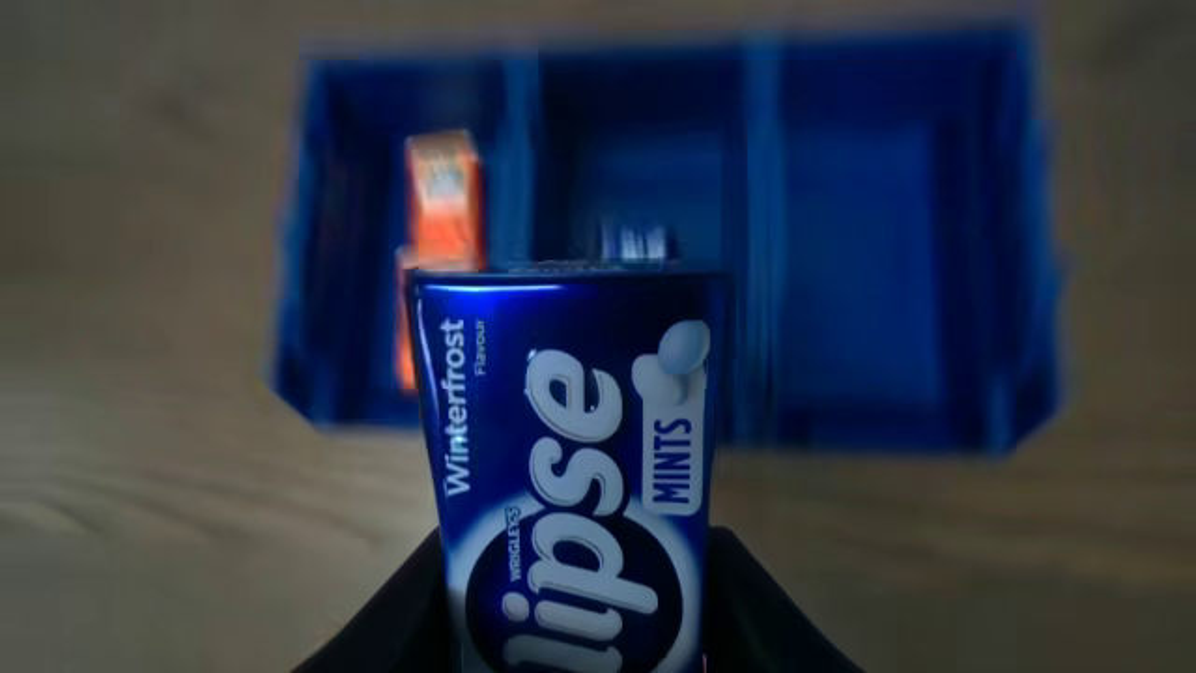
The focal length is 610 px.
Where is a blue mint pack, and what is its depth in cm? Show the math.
Pixel: (570, 354)
Opposite edges: (432, 470), (709, 470)
Apparent size = 709 − 432 = 277 px
Physical size ≈ 3.1 cm
Depth = focal length × physical size / apparent size = 610 × 3.1 / 277 = 6.8 cm
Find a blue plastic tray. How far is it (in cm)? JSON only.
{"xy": [828, 159], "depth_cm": 30.0}
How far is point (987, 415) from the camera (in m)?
0.244
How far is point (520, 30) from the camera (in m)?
0.342
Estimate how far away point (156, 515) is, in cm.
32.0
